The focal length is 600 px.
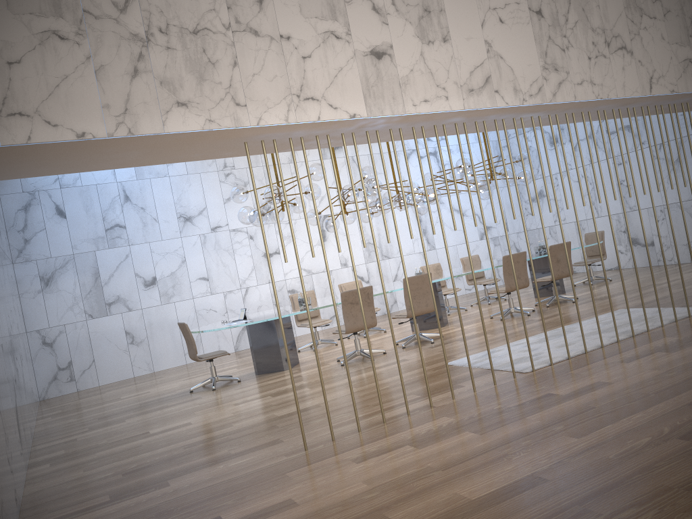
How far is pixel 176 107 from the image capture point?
13.8 feet

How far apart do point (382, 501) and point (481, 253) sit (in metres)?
12.4

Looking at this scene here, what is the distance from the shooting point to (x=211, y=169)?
12425 mm

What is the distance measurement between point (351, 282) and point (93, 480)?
6757 millimetres

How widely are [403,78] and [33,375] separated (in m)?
8.55

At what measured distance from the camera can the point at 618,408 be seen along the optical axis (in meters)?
4.21

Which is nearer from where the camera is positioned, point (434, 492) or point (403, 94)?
point (434, 492)

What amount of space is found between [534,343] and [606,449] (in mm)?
3466

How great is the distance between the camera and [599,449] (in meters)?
3.55

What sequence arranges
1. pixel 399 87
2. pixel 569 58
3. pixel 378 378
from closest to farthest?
pixel 399 87
pixel 569 58
pixel 378 378

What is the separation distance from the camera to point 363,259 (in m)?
13.8

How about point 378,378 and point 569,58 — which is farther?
point 378,378

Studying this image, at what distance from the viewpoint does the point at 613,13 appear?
629 centimetres

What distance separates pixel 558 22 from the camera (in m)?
5.92

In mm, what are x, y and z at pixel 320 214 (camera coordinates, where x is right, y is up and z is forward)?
(-421, 747, 9963)

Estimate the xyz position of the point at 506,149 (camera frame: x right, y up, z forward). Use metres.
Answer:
(4.28, 2.95, 15.97)

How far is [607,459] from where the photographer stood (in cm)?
338

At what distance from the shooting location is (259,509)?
366 cm

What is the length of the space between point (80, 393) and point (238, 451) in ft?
22.4

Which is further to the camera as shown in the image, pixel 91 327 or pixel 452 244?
pixel 452 244

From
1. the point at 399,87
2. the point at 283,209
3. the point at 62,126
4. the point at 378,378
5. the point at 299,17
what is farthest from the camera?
the point at 283,209

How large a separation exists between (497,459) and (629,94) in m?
4.42

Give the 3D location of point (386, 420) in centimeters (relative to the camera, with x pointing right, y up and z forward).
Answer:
(34, -136, 506)
